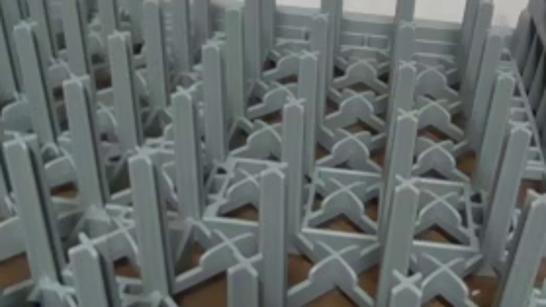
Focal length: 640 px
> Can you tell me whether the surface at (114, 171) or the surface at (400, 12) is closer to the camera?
the surface at (114, 171)
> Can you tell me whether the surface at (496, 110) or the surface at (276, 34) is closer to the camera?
the surface at (496, 110)
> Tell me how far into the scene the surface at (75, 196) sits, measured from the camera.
38.2 cm
